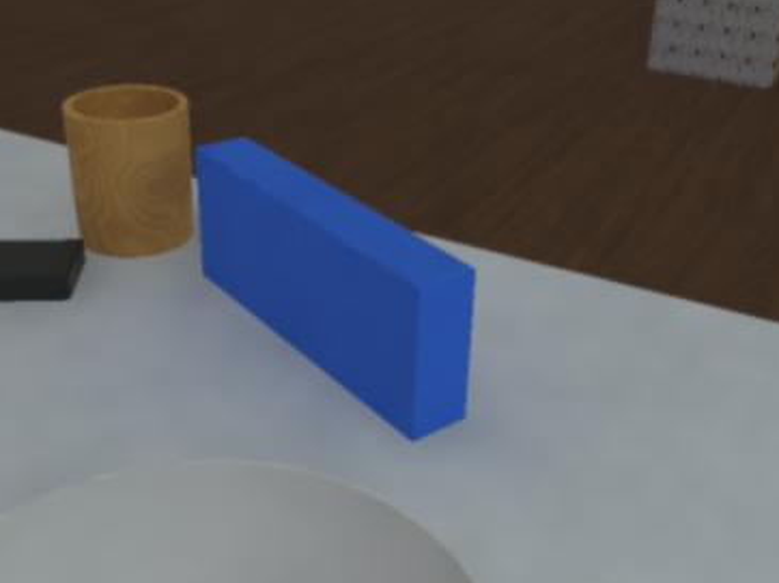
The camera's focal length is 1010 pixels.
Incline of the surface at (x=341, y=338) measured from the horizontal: 90°
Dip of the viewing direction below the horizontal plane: 29°
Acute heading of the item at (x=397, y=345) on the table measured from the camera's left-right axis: 53°
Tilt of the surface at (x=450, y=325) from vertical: 0°
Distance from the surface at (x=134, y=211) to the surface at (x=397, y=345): 6 inches
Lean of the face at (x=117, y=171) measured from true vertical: 0°
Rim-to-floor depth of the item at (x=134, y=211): 2 inches
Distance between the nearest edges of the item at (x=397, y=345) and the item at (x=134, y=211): 1 inch
